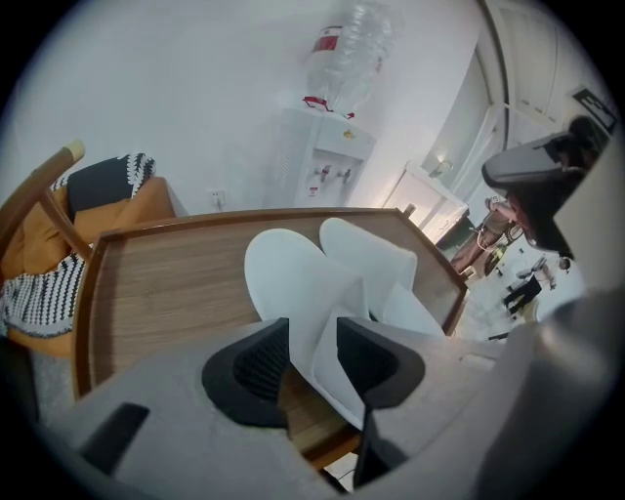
### Check which of pixel [203, 168] and pixel [311, 161] is farther from the camera.
pixel [203, 168]

### distance camera pixel [201, 234]
Measure in centimetres. Leave out the unit.
17.5

### What's the depth to pixel [229, 186], in centimetres? Leave out the unit.
65.1

### I want to know how far pixel [385, 150] is from the camera. Measure in centimetres. Leave out the unit.
84.6

### By how much does the camera's distance to pixel [218, 188] exceed its distance to pixel [204, 309], in centimetres? Leave out the unit.
51.0

### How far is it from pixel [203, 168] over to pixel [385, 150], in centimetres? Leave out the unit.
108.8

